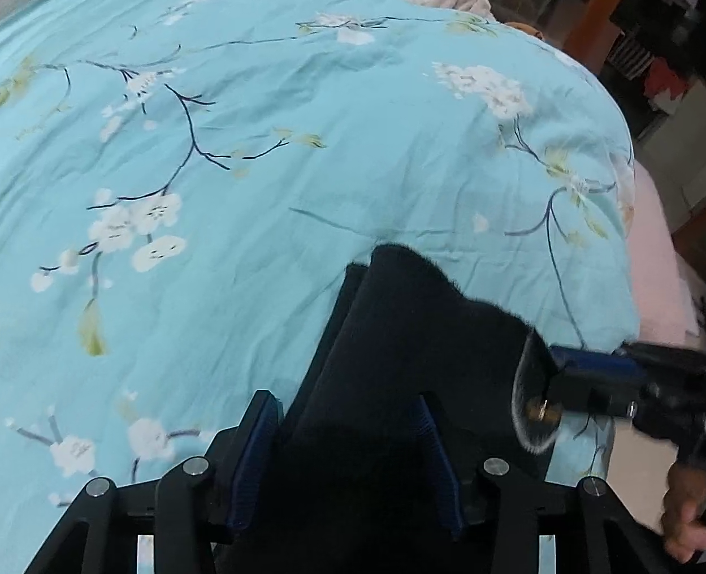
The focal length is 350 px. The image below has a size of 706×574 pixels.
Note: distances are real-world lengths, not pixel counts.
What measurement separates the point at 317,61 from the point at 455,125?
0.105m

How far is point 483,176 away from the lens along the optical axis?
6.99 inches

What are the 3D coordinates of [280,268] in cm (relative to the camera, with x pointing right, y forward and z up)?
(-2.9, 14.0, 0.8)

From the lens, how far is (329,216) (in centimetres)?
15.4

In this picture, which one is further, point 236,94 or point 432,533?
point 236,94

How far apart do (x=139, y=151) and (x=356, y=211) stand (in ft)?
0.397

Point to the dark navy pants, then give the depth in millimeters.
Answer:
(409, 348), 126 millimeters

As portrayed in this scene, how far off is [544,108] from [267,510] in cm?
31.2

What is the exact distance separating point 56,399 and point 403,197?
18.2 centimetres

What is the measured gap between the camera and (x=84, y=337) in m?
0.114

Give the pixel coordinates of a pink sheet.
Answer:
(658, 268)

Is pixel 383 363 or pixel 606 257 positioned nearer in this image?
pixel 383 363

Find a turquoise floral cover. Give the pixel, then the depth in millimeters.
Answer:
(239, 155), 162 millimeters

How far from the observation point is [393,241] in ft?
0.499

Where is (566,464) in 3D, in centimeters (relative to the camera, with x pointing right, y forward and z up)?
(10.1, 12.7, -8.0)

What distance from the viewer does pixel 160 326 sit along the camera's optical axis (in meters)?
0.123

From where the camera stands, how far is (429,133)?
0.618ft

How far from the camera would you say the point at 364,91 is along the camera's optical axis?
201mm

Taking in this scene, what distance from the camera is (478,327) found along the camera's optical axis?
0.429 ft

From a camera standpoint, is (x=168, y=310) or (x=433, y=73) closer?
(x=168, y=310)
